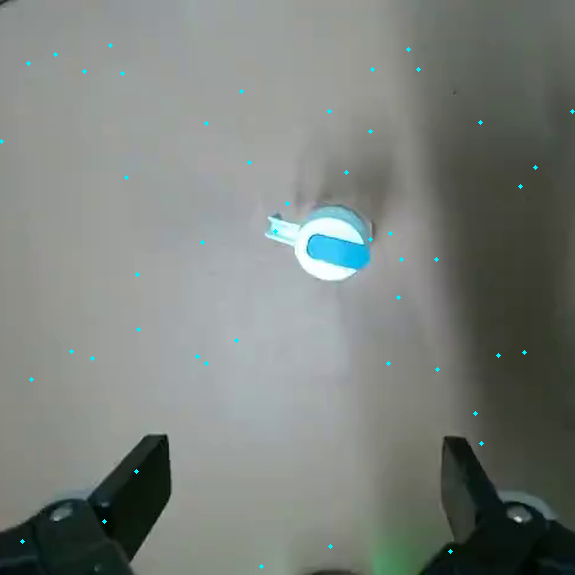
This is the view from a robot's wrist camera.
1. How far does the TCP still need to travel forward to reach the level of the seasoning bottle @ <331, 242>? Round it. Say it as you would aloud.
twenty-five centimetres
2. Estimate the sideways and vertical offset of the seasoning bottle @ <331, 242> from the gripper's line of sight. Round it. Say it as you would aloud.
right zero centimetres; up six centimetres
